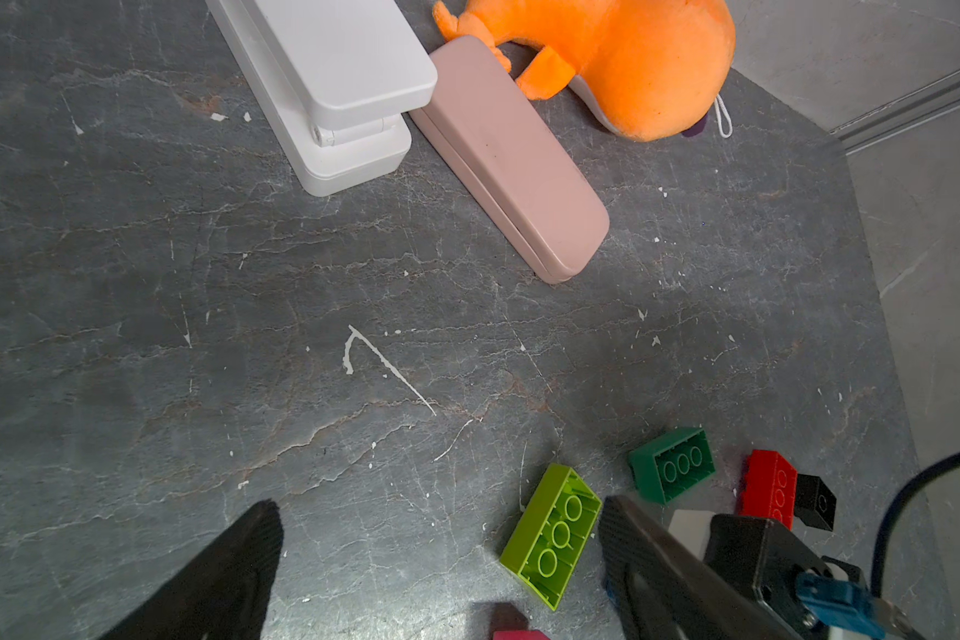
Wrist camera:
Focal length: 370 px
For alignment with the lime green lego brick at (548, 541), how should the TCP move across and up or down in its own frame?
right by 0.061 m; down by 0.115 m

How much further along its pointing direction must the tool tip go to reach the level of the lime green lego brick at (548, 541)?
0.071 m

